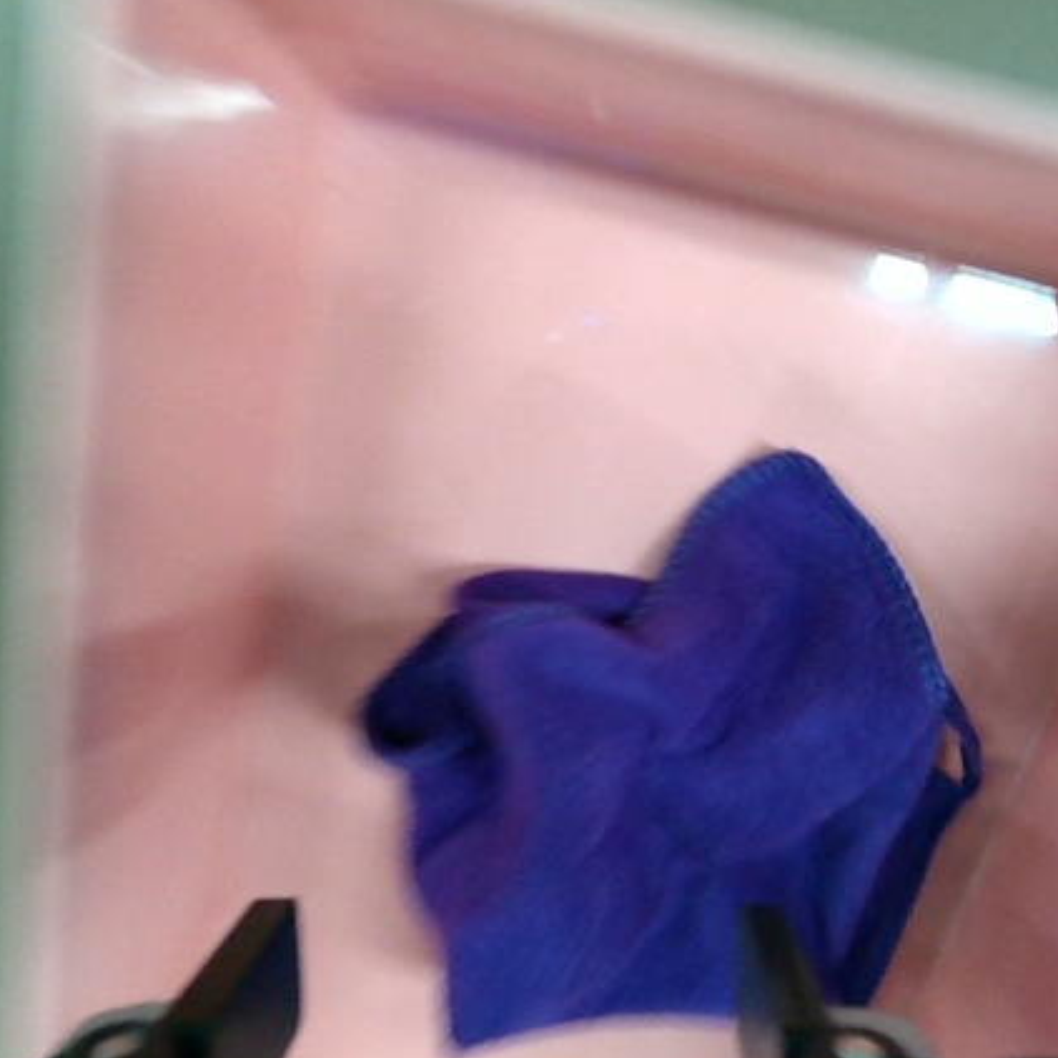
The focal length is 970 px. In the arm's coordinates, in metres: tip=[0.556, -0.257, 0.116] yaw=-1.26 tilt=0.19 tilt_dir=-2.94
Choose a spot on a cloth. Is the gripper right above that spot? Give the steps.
Cloth: at (638, 760)
Where the gripper would land: (547, 756)
Gap right in the picture ≈ 0.023 m
Gap up in the picture ≈ -0.008 m
Picture right, in the arm's axes = (cos(yaw), sin(yaw)) = (cos(-1.26), sin(-1.26)) = (0.306, -0.952)
Picture up, in the arm's axes = (-sin(yaw), cos(yaw)) = (0.952, 0.306)
Move = gap right × picture right + gap up × picture up = 0.023 × (0.306, -0.952) + (-0.008) × (0.952, 0.306) = (-0.001, -0.024) m
New position = tip + move = (0.556, -0.257) + (-0.001, -0.024) = (0.555, -0.281) m
Length of the move = √((-0.001)² + (-0.024)²) = 0.024 m
Lined up (within 0.02 m)? 0.024 ≥ 0.02, so no
